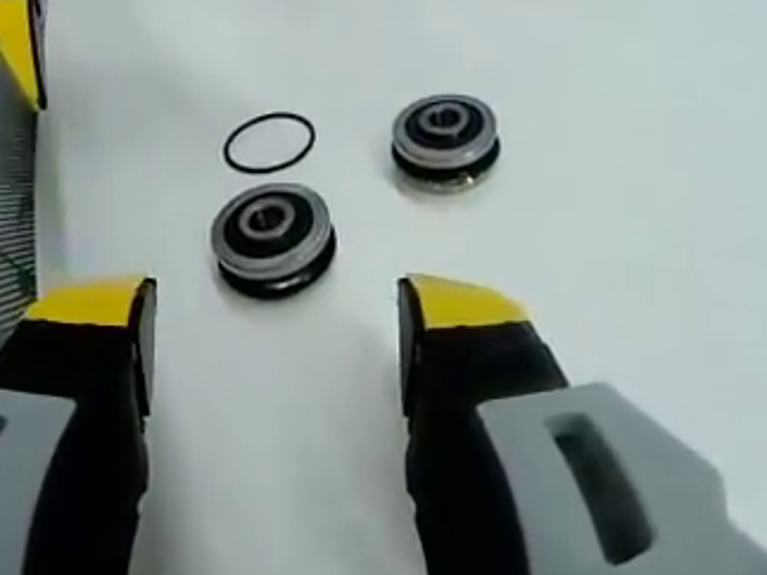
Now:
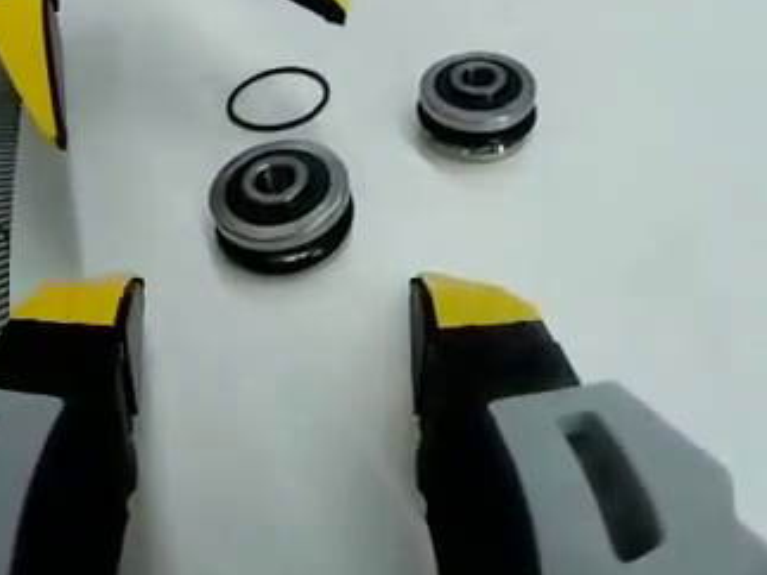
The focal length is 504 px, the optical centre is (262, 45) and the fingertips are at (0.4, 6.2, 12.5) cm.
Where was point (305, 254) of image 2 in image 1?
[295, 280]
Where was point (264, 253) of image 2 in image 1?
[259, 281]
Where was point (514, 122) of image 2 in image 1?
[478, 156]
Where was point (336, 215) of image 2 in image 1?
[320, 245]
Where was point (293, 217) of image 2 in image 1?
[283, 250]
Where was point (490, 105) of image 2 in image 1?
[456, 143]
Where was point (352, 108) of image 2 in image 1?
[334, 149]
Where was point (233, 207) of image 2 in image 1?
[231, 243]
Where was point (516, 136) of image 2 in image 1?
[482, 168]
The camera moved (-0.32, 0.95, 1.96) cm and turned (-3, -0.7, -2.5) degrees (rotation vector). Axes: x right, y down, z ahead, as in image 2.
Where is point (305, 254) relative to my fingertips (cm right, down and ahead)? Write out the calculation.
Same point in image 1: (295, 280)
Lens distortion: too large to triangulate
Estimated depth ≈ 13.1 cm
Right of the camera ≈ 1.2 cm
Down from the camera ≈ 5.8 cm
Offset = (right, down, depth) - fingertips = (1.2, 5.8, 13.1) - (0.4, 6.2, 12.5) = (0.8, -0.4, 0.6) cm
Between the fingers? maybe
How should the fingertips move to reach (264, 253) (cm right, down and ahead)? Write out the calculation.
Same point in image 1: (259, 281)
Lens distortion: too large to triangulate
Estimated depth ≈ 13.1 cm
Right of the camera ≈ 0.1 cm
Down from the camera ≈ 5.7 cm
Offset = (right, down, depth) - fingertips = (0.1, 5.7, 13.1) - (0.4, 6.2, 12.5) = (-0.3, -0.5, 0.6) cm
Between the fingers? maybe
